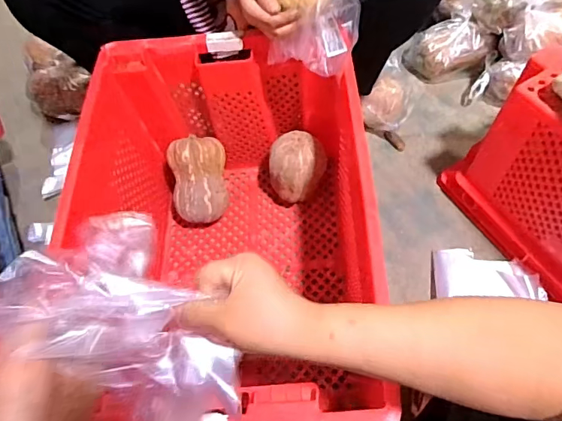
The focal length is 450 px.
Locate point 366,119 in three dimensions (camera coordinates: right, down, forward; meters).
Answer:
(0.192, -0.203, 0.983)

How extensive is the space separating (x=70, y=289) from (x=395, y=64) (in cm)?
89.0

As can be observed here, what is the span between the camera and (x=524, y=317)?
0.282 metres

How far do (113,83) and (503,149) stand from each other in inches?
26.63

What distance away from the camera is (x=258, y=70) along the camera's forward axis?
2.674ft

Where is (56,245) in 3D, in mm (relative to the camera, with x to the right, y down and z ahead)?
(-302, 47, 624)

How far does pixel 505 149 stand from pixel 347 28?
1.093 feet

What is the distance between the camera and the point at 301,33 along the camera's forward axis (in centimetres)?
69.7

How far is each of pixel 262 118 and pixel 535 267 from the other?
1.924ft

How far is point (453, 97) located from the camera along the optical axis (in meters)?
1.075

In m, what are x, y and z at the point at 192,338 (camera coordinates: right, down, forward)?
(-0.066, 0.097, 0.343)

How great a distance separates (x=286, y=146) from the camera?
867 mm

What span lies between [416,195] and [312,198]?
22.7 cm

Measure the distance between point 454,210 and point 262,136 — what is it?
0.427 metres

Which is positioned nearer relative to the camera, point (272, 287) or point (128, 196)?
point (272, 287)

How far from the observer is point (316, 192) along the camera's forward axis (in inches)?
38.19

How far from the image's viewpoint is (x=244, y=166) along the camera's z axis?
3.354 ft

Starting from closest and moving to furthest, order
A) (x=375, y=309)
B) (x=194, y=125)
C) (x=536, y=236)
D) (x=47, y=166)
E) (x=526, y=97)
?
1. (x=375, y=309)
2. (x=526, y=97)
3. (x=536, y=236)
4. (x=194, y=125)
5. (x=47, y=166)

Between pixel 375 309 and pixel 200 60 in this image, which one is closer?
pixel 375 309

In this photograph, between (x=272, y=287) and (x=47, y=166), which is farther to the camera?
(x=47, y=166)

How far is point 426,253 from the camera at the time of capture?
880mm

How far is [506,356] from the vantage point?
0.282 metres

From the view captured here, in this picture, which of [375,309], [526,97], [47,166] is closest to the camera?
[375,309]
